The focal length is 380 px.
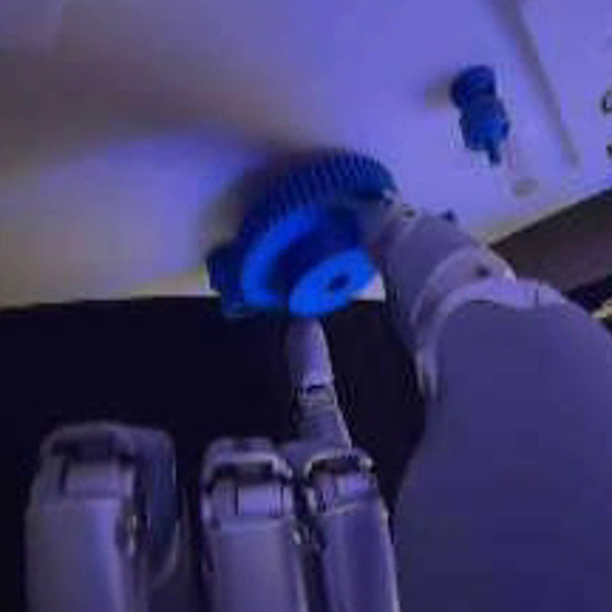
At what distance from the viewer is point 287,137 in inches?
4.25

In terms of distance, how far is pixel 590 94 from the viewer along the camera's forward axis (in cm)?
9.0

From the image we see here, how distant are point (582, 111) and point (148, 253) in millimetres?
154

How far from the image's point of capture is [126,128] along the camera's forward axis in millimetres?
88

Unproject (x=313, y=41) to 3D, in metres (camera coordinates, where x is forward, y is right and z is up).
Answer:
(0.080, -0.001, 0.047)

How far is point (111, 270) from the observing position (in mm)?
143

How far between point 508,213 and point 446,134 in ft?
0.314

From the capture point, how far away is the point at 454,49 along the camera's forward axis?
86 millimetres

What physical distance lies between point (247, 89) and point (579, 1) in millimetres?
76

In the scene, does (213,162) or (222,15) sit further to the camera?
(213,162)

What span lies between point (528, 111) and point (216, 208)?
0.107 metres

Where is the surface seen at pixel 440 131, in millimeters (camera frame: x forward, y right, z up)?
(118, 41, 48)

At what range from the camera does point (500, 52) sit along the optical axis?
0.284 ft

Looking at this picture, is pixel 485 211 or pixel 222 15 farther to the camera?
pixel 485 211

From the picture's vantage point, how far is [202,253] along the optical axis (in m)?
0.154

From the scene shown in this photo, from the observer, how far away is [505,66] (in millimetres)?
91

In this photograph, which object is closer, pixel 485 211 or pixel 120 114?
pixel 120 114
